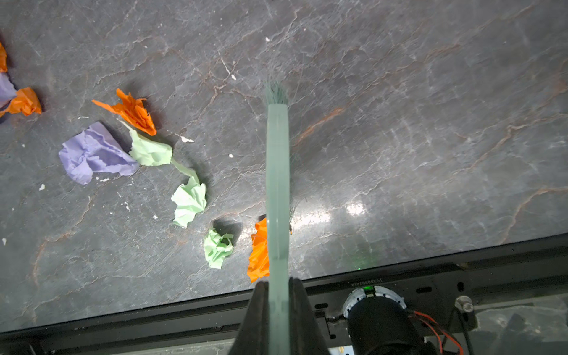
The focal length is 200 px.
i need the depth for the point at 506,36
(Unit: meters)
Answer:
0.173 m.
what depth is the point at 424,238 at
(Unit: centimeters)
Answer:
21.2 cm.
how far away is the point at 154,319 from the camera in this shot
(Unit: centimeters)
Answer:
28.1 cm.
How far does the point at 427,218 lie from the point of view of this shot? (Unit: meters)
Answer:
0.208 m.
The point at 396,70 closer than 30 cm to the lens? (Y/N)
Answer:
Y.
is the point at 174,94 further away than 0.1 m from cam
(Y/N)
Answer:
Y.
